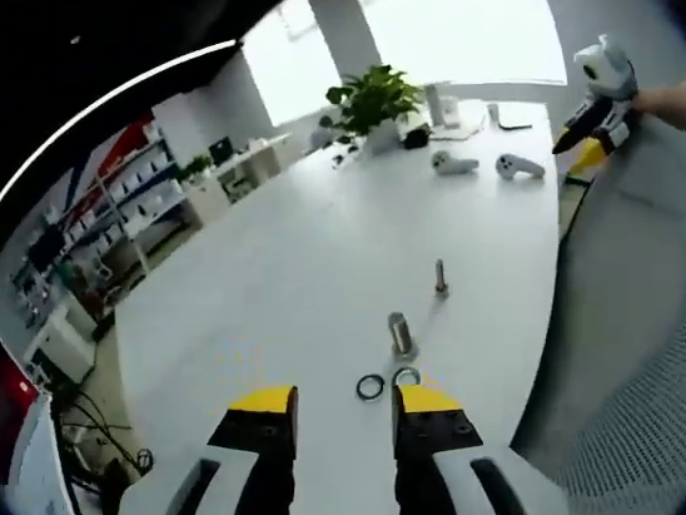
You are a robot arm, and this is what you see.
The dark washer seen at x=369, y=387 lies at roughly 27.6 centimetres from the camera.
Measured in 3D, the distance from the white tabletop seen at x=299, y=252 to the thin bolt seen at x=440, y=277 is 32.6 centimetres.
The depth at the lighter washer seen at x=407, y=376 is 27.1 centimetres.
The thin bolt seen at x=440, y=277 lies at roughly 32.5 centimetres from the camera.
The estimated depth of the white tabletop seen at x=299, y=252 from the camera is 56.5 centimetres.
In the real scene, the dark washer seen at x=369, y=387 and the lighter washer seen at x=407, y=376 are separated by 4.5 centimetres, point to point.
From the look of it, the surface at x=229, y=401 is 31.0 centimetres from the camera.
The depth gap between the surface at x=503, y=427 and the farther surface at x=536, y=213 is 22.0 centimetres.
